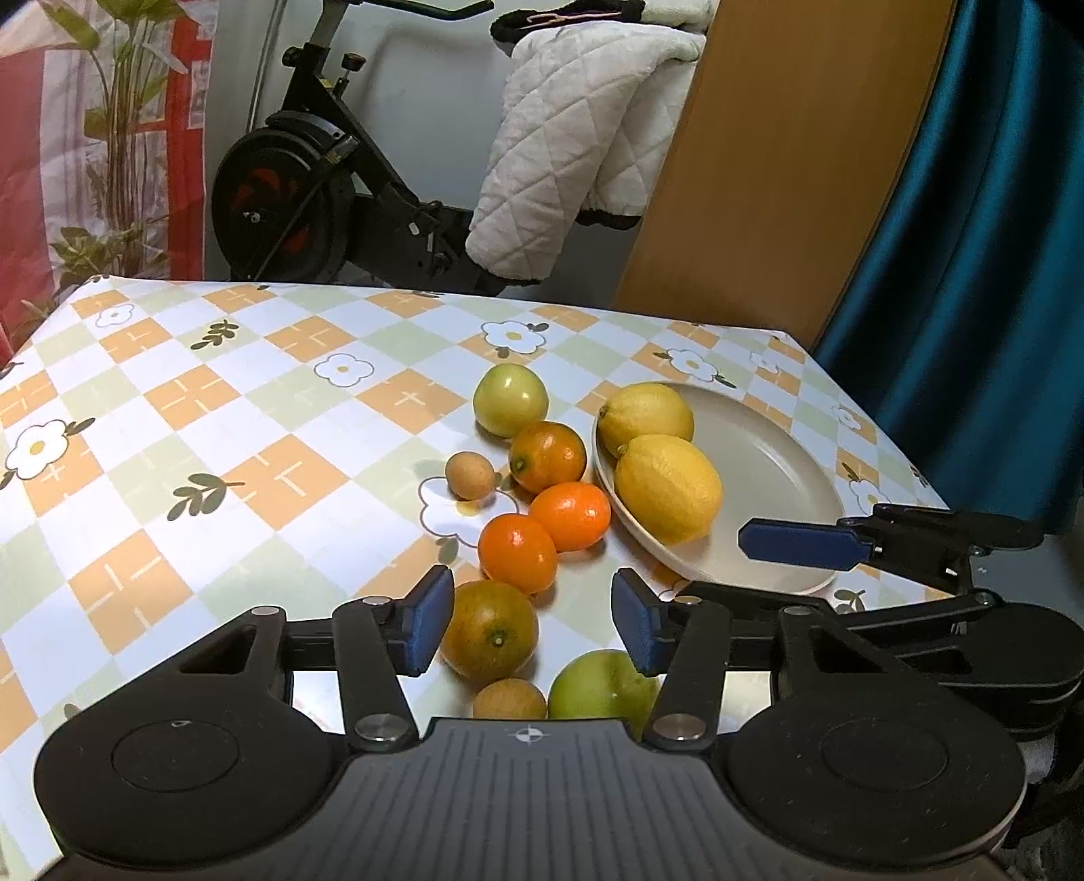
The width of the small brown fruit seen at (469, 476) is 2.7 cm.
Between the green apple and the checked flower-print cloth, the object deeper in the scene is the checked flower-print cloth.
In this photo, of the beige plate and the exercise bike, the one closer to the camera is the beige plate.
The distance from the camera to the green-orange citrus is 18.4 cm.
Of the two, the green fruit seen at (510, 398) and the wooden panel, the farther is the wooden panel.
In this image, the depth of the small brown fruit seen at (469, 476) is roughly 27.0 cm.
